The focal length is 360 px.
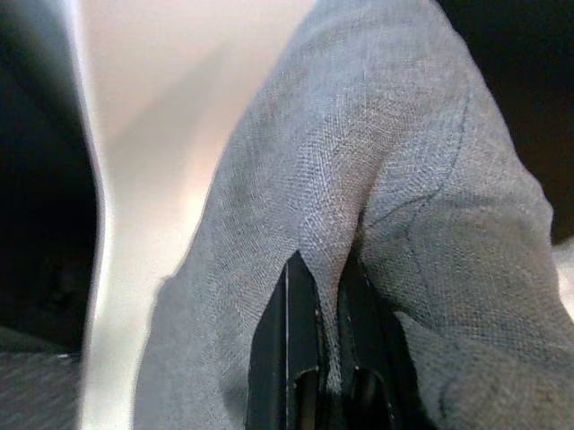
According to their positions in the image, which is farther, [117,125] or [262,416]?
[117,125]

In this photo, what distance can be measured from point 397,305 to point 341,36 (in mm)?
100

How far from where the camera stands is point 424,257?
88mm

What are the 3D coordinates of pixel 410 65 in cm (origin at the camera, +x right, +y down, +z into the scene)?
(3.8, -4.4, 11.1)

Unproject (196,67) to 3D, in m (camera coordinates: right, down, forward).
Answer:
(-0.078, -0.123, 0.311)

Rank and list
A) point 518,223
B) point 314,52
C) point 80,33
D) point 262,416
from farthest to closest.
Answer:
point 80,33 > point 314,52 > point 518,223 > point 262,416

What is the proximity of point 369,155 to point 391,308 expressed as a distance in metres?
0.041

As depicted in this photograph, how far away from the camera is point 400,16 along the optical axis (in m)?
0.135

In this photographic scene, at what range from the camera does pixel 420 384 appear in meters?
0.065

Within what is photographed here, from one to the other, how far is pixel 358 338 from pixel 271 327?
0.018 metres

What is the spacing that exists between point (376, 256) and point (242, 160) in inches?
2.88

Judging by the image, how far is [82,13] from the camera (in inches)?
10.47

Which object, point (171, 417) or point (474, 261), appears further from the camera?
point (171, 417)

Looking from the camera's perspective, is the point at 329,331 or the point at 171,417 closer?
the point at 329,331

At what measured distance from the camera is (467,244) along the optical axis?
0.280 feet

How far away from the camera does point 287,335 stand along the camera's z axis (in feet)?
0.243

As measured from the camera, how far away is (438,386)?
6.3 centimetres

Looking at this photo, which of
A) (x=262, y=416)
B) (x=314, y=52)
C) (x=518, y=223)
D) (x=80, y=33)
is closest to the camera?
(x=262, y=416)

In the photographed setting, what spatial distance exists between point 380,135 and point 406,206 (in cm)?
2.1

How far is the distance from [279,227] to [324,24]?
0.302ft

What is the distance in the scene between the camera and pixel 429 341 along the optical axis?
0.232ft

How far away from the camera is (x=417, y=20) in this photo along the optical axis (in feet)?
0.443

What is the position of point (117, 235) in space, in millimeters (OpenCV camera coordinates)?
(-180, 26, 385)
